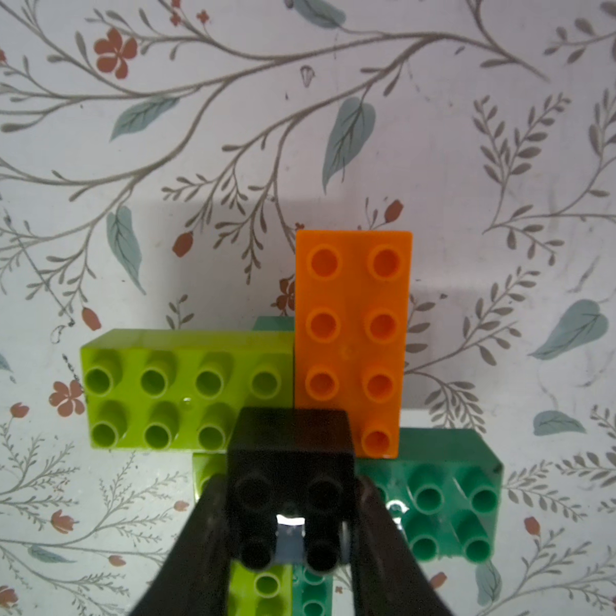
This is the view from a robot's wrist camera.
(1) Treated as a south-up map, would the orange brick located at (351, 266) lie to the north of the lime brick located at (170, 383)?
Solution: No
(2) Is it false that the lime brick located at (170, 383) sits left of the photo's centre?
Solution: No
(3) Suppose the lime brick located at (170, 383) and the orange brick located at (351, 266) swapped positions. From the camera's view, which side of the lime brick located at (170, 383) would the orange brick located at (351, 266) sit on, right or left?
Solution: Left
